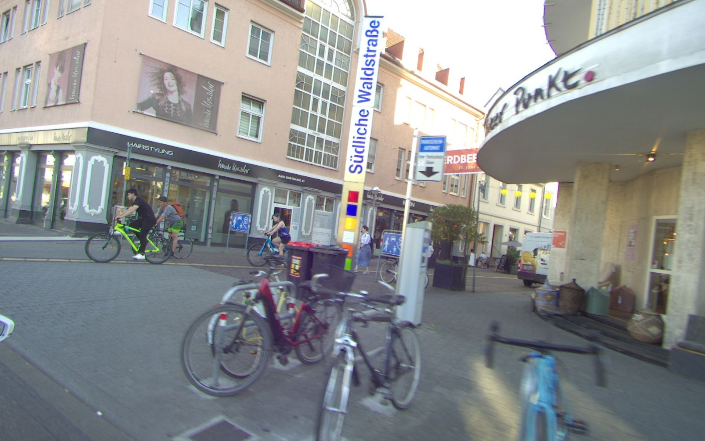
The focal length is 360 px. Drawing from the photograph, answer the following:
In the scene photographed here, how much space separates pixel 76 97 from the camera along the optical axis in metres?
13.3

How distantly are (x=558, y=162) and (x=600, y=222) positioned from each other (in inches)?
63.8

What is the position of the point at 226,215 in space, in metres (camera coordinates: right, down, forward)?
(-5.69, -0.65, 16.19)

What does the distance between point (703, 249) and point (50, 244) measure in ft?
50.5

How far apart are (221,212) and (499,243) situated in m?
23.3

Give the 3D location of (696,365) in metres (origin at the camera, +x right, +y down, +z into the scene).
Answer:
(4.66, 1.76, 4.93)

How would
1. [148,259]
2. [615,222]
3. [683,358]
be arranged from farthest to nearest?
[615,222]
[148,259]
[683,358]

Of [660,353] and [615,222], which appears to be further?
[615,222]

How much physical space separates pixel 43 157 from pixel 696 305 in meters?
21.3

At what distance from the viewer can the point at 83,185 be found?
12.7m

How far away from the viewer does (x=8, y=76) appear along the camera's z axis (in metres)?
17.1

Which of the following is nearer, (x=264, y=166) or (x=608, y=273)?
(x=608, y=273)

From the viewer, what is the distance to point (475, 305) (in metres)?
9.01

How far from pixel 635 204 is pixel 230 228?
47.8 feet

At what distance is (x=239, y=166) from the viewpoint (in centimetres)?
1601

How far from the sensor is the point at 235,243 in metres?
16.6

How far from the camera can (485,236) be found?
29.2m

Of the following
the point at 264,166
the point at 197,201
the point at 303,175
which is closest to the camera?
the point at 197,201

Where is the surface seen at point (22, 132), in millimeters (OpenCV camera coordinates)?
(-14183, -4044, 15512)

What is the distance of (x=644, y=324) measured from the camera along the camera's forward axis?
5.91m

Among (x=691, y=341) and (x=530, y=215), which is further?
(x=530, y=215)

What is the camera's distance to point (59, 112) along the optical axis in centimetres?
1398

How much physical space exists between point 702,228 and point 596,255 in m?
2.66
